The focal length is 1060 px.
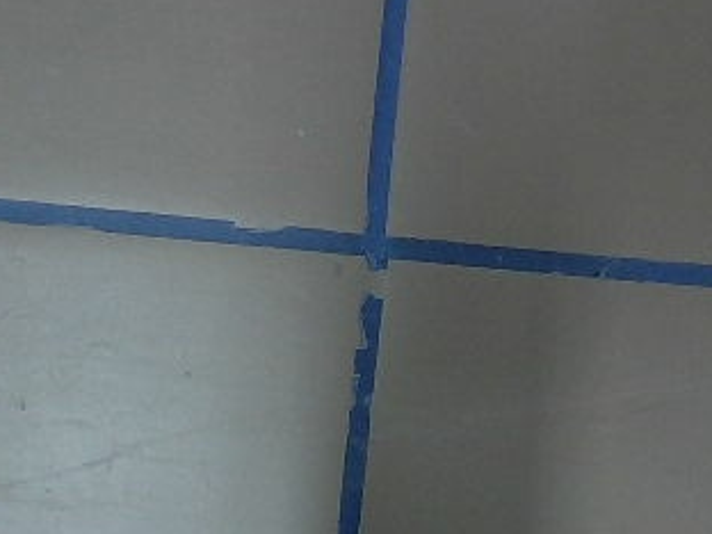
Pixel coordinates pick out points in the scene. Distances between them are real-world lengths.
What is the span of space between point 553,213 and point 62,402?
0.235 meters

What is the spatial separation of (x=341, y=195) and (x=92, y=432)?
15.5 cm

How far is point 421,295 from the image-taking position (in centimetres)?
47.7

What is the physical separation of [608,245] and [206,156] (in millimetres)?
182

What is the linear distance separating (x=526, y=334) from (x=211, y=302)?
142 mm

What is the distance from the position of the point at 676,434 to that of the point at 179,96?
270mm

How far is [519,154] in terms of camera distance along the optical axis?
0.477 meters

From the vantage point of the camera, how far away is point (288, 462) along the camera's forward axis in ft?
1.561

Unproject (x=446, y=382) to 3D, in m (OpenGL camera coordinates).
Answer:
(0.041, -0.052, -0.479)

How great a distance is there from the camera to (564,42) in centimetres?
47.7

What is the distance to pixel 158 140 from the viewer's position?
46.7 cm

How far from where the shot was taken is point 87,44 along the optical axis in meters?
0.464

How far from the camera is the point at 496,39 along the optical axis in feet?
1.558

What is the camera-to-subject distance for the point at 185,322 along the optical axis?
0.471 m

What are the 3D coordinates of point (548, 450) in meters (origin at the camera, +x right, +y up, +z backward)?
(0.088, -0.084, -0.483)

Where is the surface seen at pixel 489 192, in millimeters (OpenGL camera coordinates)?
(59, 32, -477)

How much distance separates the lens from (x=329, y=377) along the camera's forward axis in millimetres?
476

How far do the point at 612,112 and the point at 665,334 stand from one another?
101 millimetres
